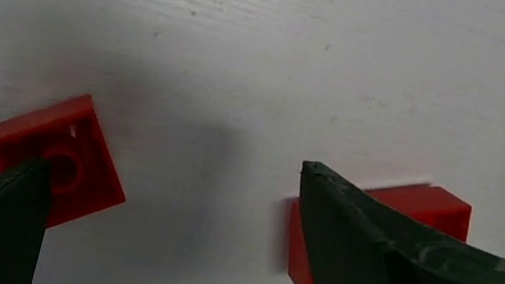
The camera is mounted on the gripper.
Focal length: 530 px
If the robot visits the small red lego at (59, 162) first and then the longer red lego at (428, 204), which way does it travel between them, left or right?
[A] left [B] right
B

Someone faces the lens and wants the longer red lego at (428, 204). Starting from the small red lego at (59, 162), which way should they reach, their right or left?
[A] left [B] right
A

